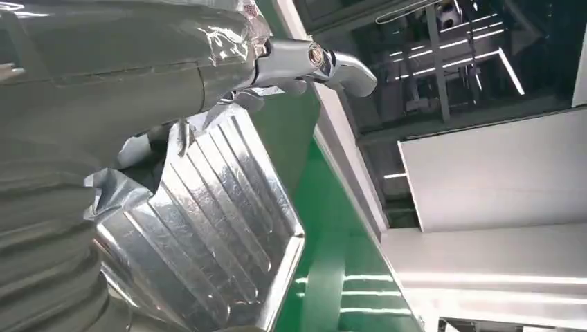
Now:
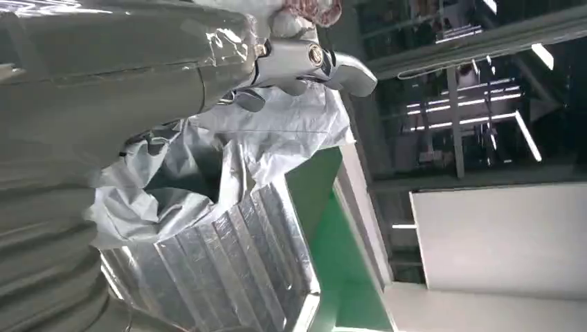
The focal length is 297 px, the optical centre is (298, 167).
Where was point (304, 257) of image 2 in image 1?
[284, 201]
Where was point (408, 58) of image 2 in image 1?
[386, 1]
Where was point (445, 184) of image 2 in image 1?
[432, 129]
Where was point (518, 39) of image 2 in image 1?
out of view
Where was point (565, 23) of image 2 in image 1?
out of view
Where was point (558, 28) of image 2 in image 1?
out of view
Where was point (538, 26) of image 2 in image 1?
out of view
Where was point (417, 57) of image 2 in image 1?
out of view
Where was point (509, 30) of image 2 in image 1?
out of view
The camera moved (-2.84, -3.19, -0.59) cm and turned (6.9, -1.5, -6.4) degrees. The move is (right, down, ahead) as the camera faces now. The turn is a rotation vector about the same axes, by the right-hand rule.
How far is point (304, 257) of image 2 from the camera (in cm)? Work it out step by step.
Same point in image 1: (284, 201)
Lens distortion: small
With the camera's turn undone = (284, 201) rotated by (-6.9, 1.5, 6.4) degrees = (286, 236)
Disparity in y = 236 − 257 = -21 px
Pixels from centre = 236 − 167 = 69 px
Depth = (focal length × move down − pixels from centre × move ahead) ÷ disparity = (297 × (-3.19) − 69 × (-0.59)) ÷ (-21) = (-947.43 − (-40.71)) ÷ (-21) = -906.72 ÷ (-21) = 43.2 cm
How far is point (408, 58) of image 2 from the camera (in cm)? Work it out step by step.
Same point in image 1: (386, 1)
Lens distortion: small
With the camera's turn undone = (386, 1) rotated by (-6.9, 1.5, 6.4) degrees = (405, 54)
Disparity in y = 54 − 58 = -4 px, too small to triangulate
Depth ≈ 237.0 cm
